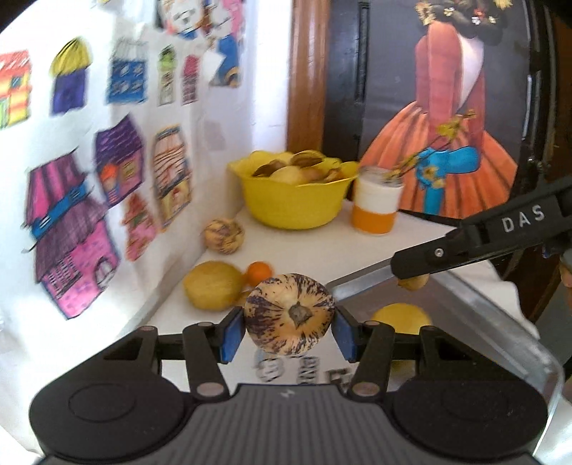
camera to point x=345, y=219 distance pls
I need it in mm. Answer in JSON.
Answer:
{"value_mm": 491}
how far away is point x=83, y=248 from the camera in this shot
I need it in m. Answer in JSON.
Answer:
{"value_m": 0.153}
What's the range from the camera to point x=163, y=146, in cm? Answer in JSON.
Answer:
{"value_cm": 23.4}
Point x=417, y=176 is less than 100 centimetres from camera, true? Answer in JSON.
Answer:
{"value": true}
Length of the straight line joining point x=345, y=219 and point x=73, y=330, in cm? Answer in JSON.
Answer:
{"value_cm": 45.5}
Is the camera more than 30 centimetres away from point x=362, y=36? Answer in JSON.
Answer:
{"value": true}
